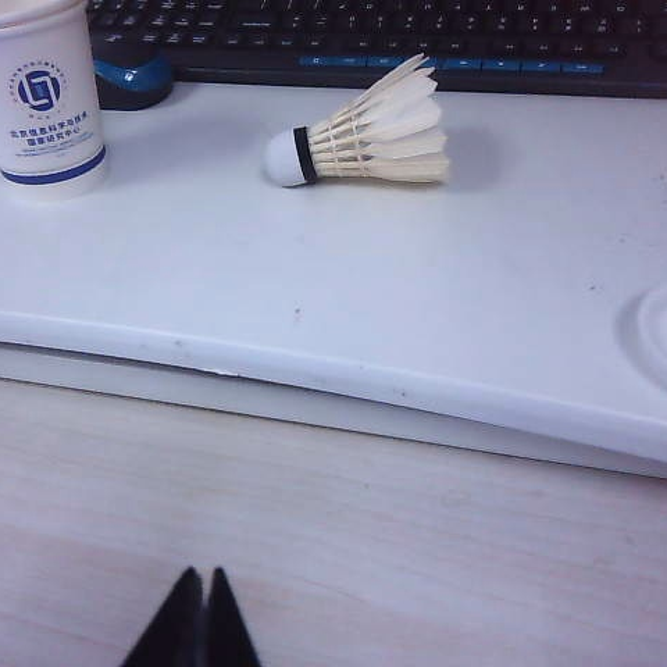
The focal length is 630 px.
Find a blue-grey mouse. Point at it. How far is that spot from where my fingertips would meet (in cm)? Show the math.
Where the fingertips would meet: at (208, 577), depth ≈ 9.6 cm
Blue-grey mouse: at (135, 77), depth ≈ 40.1 cm
Ahead = object depth - fingertip depth = 40.1 - 9.6 = 30.5 cm
Right of the fingertips ≈ -7.5 cm
Down from the fingertips ≈ -19.8 cm
Distance = √(ahead² + right² + down²) = √(30.5² + (-7.5)² + (-19.8)²) = 37.1 cm
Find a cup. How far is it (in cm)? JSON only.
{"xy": [17, 54], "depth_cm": 27.4}
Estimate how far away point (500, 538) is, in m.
0.250
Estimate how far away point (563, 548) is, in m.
0.245
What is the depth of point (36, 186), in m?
0.322
